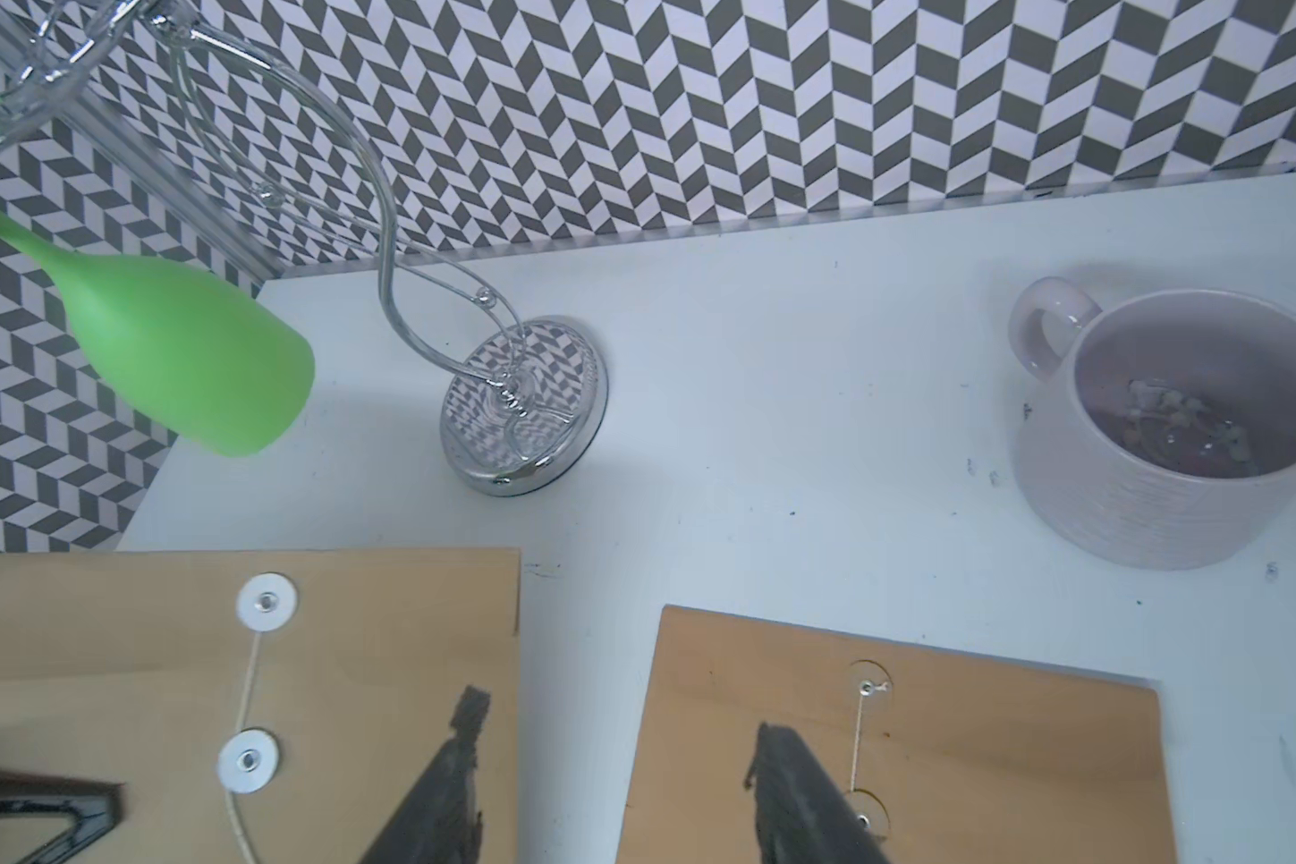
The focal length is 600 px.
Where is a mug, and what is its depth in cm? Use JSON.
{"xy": [1164, 495], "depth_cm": 24.3}
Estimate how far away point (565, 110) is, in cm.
48.3
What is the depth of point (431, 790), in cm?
7.6
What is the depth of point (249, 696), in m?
0.249
